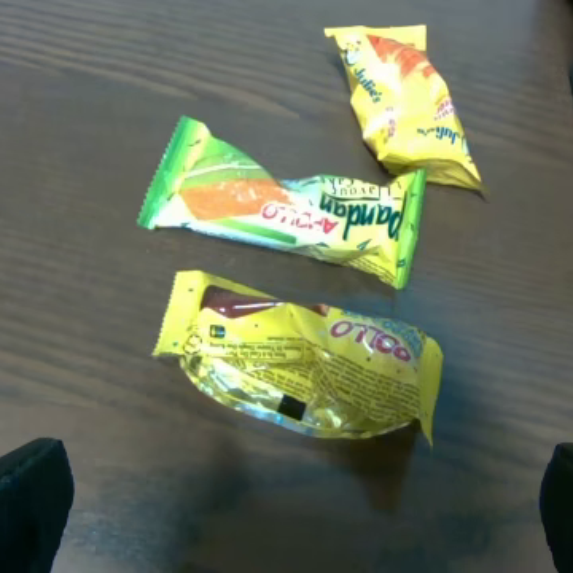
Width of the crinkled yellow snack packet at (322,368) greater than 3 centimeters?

Yes

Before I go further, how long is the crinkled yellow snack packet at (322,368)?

Based on the photo, the length of the crinkled yellow snack packet at (322,368) is estimated at 10.3 centimeters.

